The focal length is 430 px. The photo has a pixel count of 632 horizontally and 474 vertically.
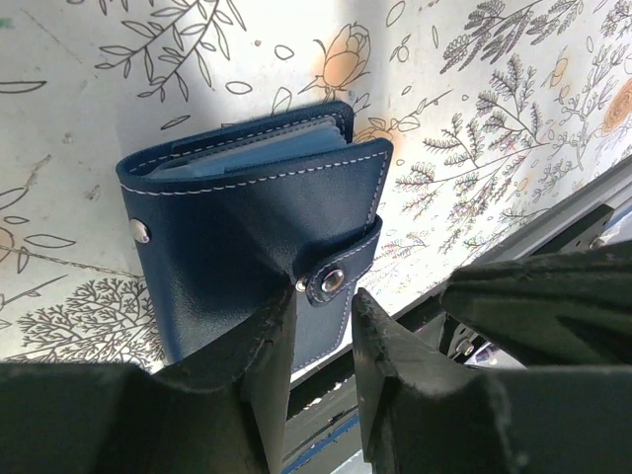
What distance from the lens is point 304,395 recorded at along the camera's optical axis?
238 millimetres

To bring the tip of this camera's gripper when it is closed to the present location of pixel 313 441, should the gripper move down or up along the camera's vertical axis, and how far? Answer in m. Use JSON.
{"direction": "down", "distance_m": 0.115}

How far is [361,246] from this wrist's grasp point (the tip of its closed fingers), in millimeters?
23

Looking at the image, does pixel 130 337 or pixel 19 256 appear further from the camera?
pixel 130 337

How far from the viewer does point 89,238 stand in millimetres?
111

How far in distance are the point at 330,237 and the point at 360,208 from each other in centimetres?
1.4

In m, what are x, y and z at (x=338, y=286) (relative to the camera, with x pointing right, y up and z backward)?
(0.008, -0.018, -0.154)

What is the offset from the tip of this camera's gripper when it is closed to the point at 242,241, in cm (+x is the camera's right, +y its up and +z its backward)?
(-2.2, 1.9, 3.1)

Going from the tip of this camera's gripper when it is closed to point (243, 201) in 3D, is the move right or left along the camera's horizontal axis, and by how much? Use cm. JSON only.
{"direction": "left", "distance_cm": 2.0}

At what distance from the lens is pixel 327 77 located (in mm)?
126

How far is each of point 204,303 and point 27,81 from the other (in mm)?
69

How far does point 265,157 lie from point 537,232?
9.92 inches

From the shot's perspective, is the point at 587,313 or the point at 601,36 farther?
the point at 601,36

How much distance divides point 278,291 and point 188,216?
42mm

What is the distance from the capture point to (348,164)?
126 mm

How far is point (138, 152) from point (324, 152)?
0.160 feet

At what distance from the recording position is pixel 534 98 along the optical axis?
20.1 cm

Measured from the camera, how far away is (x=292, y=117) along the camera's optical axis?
124 millimetres

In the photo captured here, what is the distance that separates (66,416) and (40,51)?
81 millimetres

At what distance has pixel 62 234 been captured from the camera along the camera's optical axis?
0.350ft

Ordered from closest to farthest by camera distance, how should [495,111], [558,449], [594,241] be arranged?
[558,449]
[495,111]
[594,241]

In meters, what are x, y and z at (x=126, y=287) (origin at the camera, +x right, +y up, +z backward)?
(-0.056, -0.015, -0.127)

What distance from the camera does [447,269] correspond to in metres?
0.251

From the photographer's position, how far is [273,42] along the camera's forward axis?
4.36 inches

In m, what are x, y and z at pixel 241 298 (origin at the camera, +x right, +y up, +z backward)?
(-0.023, -0.019, -0.133)

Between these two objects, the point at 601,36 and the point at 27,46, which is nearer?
the point at 27,46

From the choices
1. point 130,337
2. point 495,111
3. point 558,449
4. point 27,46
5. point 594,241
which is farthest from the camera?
point 594,241
